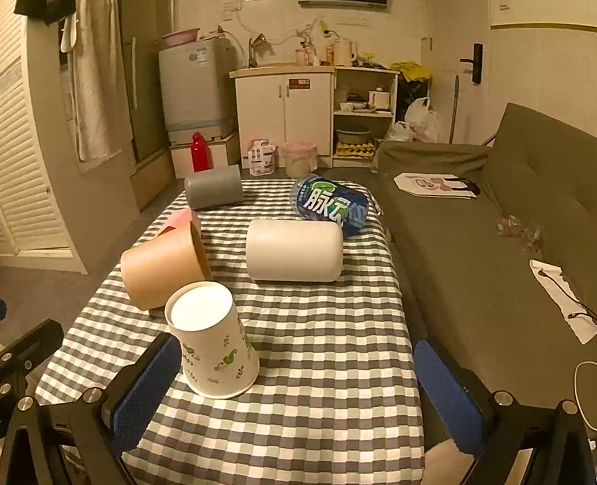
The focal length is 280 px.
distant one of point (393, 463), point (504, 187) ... point (504, 187)
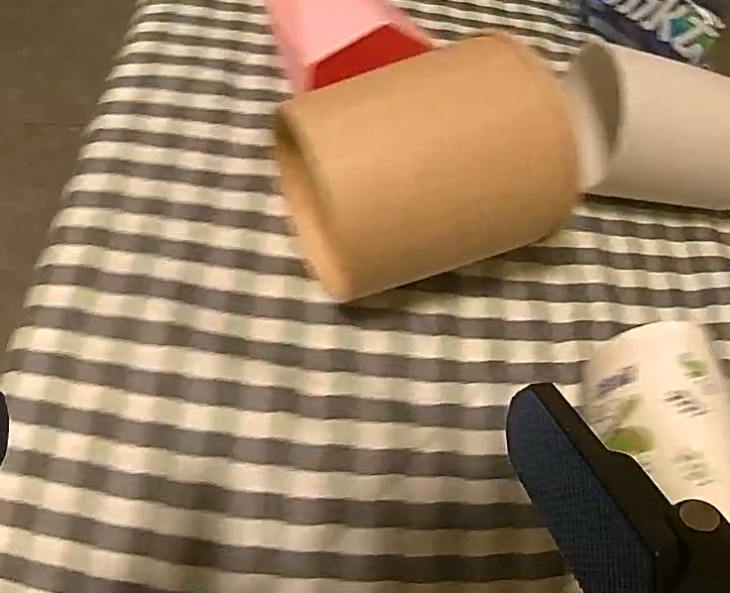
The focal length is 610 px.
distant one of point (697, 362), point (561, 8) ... point (561, 8)
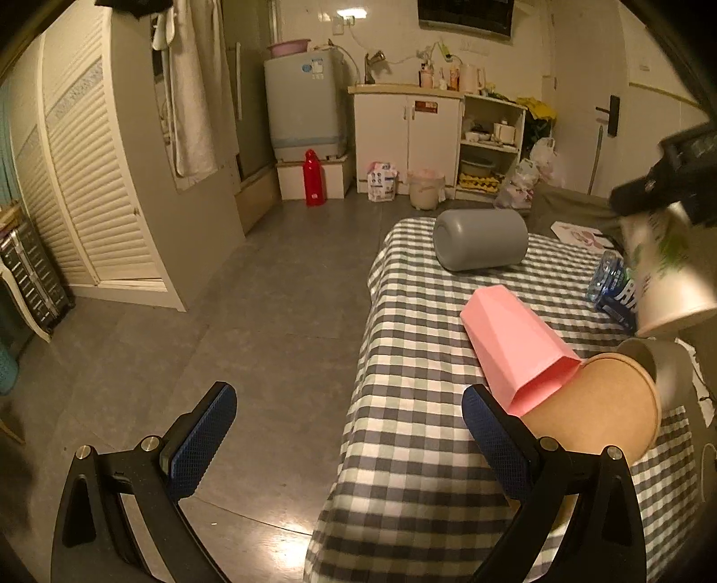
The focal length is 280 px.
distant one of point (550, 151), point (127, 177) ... point (550, 151)
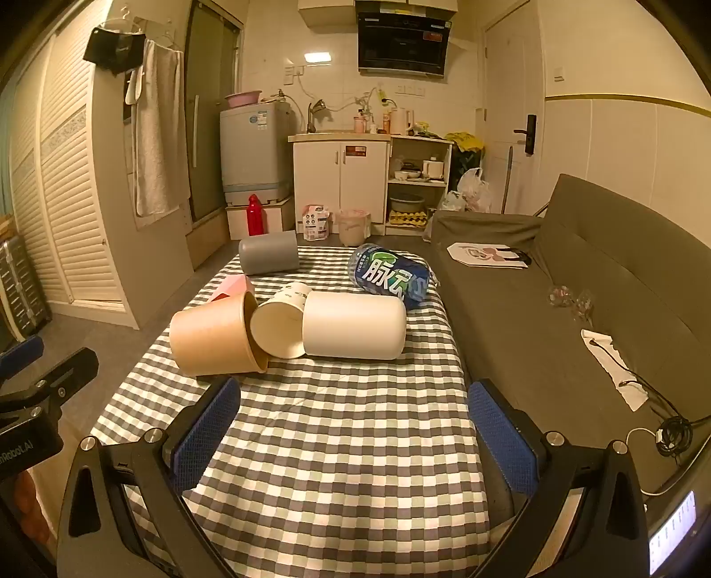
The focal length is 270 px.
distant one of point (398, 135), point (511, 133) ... point (398, 135)
